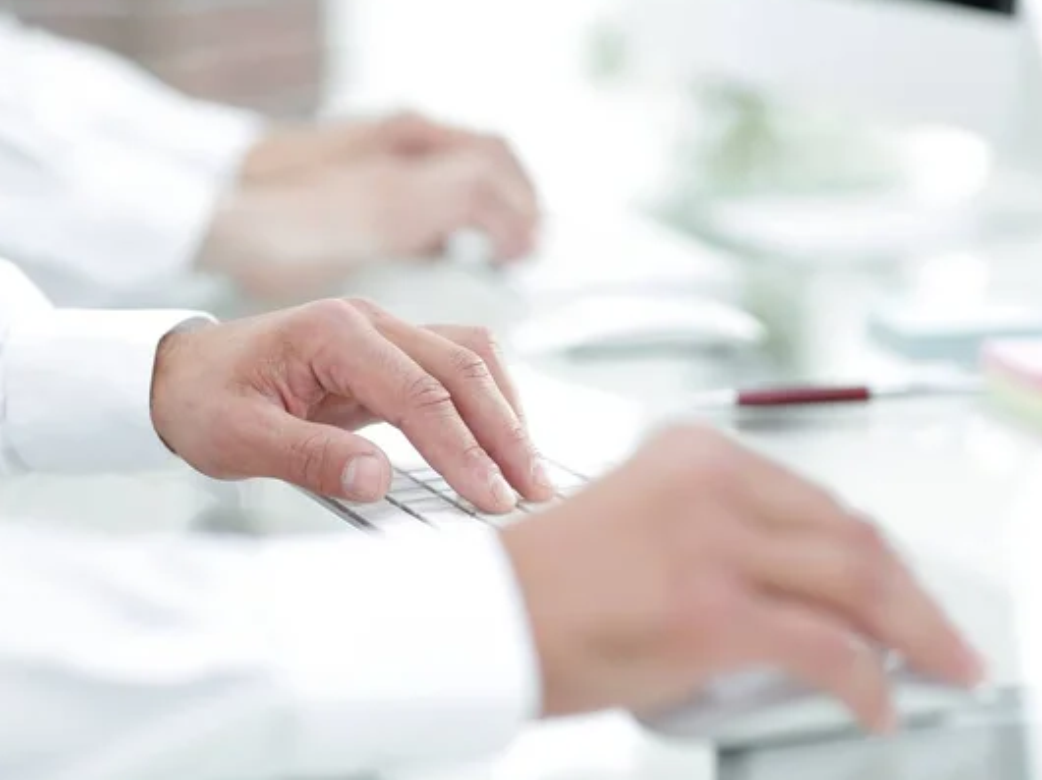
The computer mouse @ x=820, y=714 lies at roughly 94.4 cm from the camera.
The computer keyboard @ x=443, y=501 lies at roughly 112.2 cm from the camera.
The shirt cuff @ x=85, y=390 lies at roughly 127.0 cm from the camera.
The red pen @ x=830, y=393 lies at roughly 134.4 cm from the camera.
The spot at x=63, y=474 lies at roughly 127.8 cm from the camera.
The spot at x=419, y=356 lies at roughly 117.8 cm from the camera.
